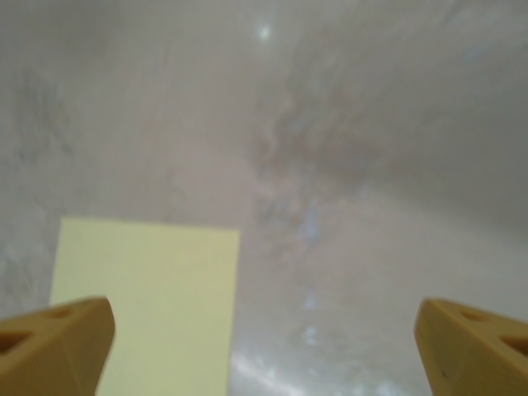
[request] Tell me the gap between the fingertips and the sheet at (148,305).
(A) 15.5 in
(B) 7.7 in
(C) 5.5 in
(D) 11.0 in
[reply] (B)
